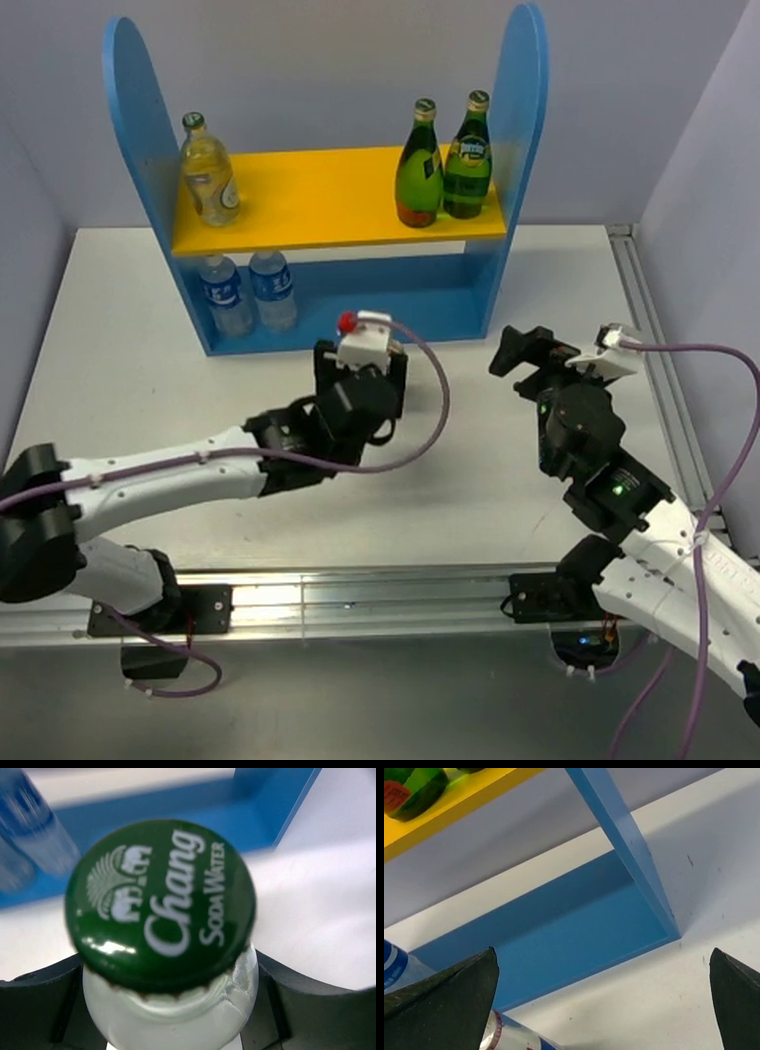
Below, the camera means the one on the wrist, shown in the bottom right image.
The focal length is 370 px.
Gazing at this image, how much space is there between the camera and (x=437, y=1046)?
0.346 feet

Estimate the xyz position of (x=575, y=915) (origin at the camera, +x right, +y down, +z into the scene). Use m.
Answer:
(0.006, 0.010, 0.548)

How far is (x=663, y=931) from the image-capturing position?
0.452m

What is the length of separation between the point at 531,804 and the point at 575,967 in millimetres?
297

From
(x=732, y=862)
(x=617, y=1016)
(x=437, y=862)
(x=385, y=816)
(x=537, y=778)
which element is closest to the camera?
(x=385, y=816)

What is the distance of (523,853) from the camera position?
707 mm

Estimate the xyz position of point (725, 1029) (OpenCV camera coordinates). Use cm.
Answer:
(5.3, 4.2, 12.2)

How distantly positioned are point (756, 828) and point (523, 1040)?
397 mm

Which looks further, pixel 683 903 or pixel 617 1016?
pixel 683 903

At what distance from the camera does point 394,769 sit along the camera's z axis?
289mm

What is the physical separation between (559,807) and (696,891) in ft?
0.950

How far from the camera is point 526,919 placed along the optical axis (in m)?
0.601

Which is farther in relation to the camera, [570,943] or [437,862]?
[437,862]

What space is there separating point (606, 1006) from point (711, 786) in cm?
38.5

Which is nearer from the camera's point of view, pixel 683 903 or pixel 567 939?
pixel 683 903

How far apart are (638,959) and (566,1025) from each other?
0.397 ft

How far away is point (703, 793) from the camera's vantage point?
57.4 centimetres

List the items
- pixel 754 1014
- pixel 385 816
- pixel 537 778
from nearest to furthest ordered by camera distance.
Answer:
pixel 754 1014 < pixel 385 816 < pixel 537 778

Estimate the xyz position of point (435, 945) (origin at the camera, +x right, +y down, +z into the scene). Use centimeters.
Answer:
(-24.1, 6.6, 69.0)

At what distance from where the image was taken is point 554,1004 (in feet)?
1.600

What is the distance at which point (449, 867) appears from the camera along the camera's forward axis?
0.729 m

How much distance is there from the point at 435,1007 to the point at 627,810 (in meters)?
0.403

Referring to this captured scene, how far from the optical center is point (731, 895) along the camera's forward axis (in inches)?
17.34
